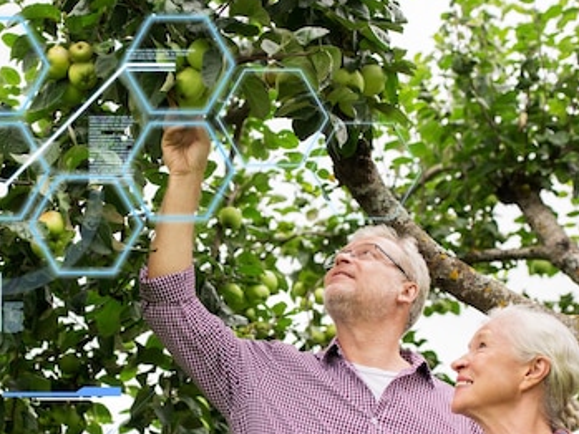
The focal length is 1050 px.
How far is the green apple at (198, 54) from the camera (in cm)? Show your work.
Opposite edges: (202, 39), (192, 67)
Physical span ~ 3.7 cm
Span in the image = sqrt((202 - 192)**2 + (67 - 39)**2) = 30 px
Distance = focal length * physical span / span in the image = 1050 * 3.7 / 30 = 129.5 cm
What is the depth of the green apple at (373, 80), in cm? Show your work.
Opposite edges: (373, 63), (373, 96)
Physical span ~ 4.6 cm
Span in the image = 96 - 63 = 33 px
Distance = focal length * physical span / span in the image = 1050 * 4.6 / 33 = 146.4 cm
